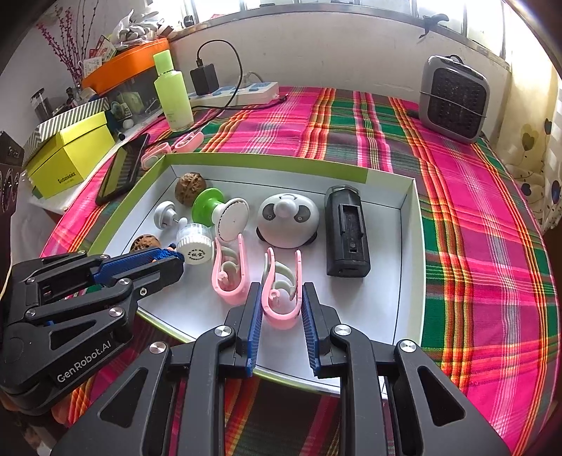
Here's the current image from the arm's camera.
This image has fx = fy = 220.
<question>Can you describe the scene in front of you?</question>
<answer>A shallow white bin with a green rim sits on a brightly coloured cloth, holding several small items such as pink loop-shaped pieces, a black oblong object and a white dome with a face. Black gripper parts reach in from the left and the bottom. Behind the bin are a green bottle, a yellow box, a power strip and a dark grey speaker-like device.</answer>
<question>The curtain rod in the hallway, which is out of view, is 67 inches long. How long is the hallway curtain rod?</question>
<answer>The hallway curtain rod is 67 inches long.</answer>
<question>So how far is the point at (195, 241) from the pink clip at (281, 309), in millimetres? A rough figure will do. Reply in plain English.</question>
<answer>About 70 mm.</answer>
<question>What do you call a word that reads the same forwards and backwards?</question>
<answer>A palindrome.</answer>
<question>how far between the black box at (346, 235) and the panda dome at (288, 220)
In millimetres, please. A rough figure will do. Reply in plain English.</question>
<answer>Looks like 40 mm.</answer>
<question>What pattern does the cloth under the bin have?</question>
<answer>A multicoloured plaid.</answer>
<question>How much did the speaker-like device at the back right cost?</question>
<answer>Can't tell from the photo.</answer>
